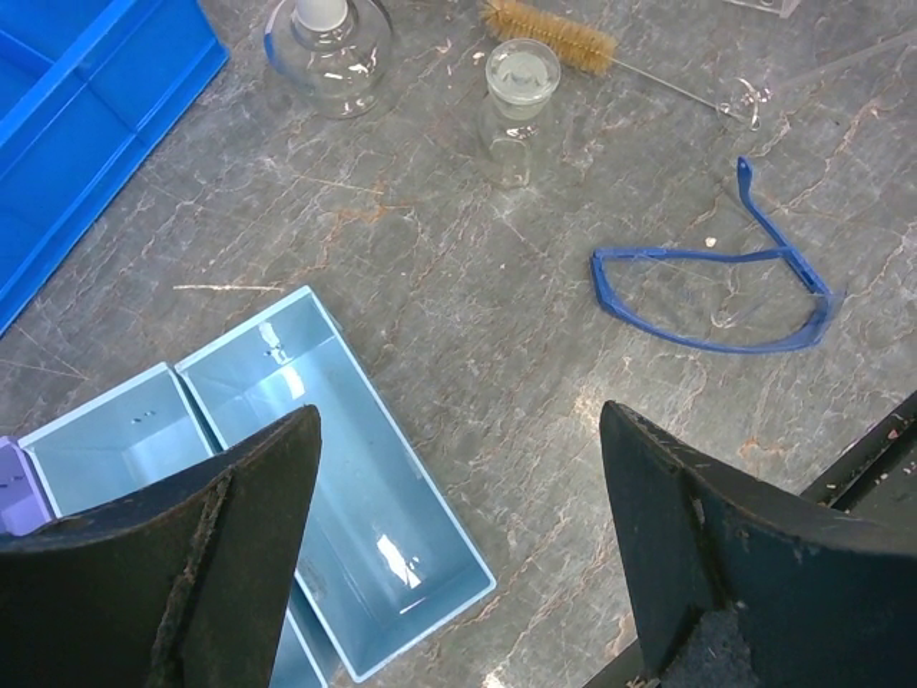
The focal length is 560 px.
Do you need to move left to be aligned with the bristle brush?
no
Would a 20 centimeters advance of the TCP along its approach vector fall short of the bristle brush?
yes
